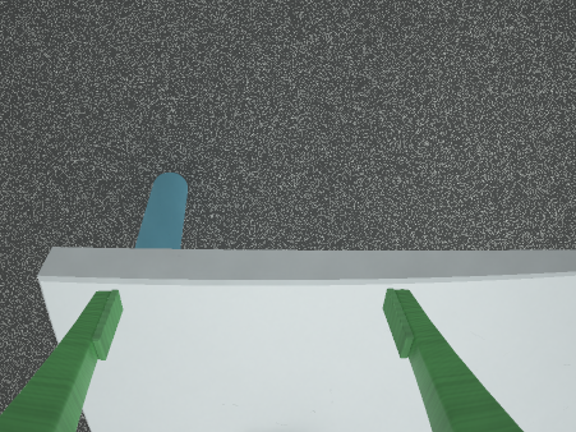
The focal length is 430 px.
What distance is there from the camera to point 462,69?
995 millimetres

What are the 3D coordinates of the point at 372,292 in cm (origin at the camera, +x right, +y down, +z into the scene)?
(4.4, 3.9, 21.5)

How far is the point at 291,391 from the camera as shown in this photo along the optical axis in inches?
9.75

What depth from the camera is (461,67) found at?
991 millimetres

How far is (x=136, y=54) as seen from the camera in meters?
0.867

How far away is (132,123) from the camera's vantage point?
945 mm

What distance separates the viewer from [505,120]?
1084mm

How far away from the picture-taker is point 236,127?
993mm

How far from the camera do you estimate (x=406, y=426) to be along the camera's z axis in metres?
0.293

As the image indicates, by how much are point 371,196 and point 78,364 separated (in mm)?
1086

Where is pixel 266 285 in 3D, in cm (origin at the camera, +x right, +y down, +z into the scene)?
(-1.0, 3.3, 20.2)

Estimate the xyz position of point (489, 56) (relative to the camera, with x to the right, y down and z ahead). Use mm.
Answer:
(535, -419, 985)

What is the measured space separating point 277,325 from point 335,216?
0.952 meters

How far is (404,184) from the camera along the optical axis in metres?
1.139
